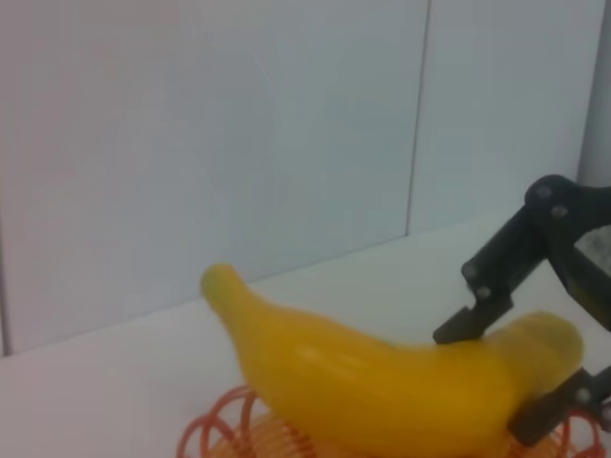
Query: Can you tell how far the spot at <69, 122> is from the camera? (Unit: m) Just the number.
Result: 0.413
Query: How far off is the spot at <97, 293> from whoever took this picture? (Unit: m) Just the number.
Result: 0.457
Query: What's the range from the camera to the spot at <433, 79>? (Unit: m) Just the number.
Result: 0.654
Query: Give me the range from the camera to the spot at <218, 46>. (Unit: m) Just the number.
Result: 0.473
